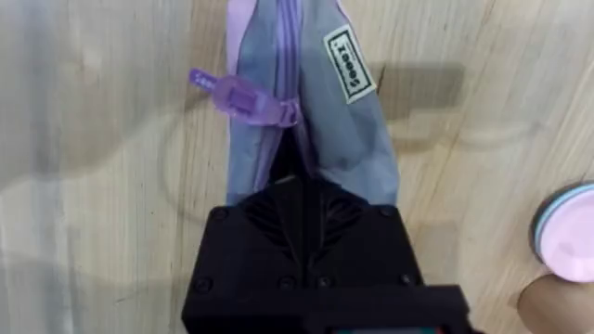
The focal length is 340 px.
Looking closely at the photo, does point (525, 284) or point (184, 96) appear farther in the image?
point (525, 284)

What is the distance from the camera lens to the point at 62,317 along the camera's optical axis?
12.26 inches

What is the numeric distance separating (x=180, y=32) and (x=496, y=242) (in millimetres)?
293

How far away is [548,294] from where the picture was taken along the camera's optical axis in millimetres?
274

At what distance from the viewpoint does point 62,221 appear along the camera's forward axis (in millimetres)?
281

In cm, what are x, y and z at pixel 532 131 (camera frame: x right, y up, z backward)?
(17.1, 2.3, -25.1)

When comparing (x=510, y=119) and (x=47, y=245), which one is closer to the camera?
(x=510, y=119)

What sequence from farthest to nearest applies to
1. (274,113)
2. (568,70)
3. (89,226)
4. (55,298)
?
(55,298)
(89,226)
(568,70)
(274,113)

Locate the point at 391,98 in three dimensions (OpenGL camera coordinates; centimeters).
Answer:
(6.5, 4.6, -24.5)

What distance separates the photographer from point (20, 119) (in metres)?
0.255

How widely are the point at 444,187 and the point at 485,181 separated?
0.032 meters

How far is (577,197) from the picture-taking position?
25.2 centimetres

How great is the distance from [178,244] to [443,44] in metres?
0.256

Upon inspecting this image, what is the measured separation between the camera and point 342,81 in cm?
19.1

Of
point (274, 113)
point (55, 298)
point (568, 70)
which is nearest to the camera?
point (274, 113)

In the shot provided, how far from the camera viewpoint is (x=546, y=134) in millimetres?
251

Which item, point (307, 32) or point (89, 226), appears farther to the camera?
point (89, 226)

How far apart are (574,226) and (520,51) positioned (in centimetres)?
14.4

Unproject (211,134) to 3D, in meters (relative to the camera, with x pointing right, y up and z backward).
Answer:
(-0.068, 0.021, -0.256)

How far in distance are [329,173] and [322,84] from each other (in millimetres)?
50

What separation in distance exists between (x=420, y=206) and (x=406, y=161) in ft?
0.131

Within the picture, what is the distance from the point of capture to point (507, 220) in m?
0.273

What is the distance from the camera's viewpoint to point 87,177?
0.269m
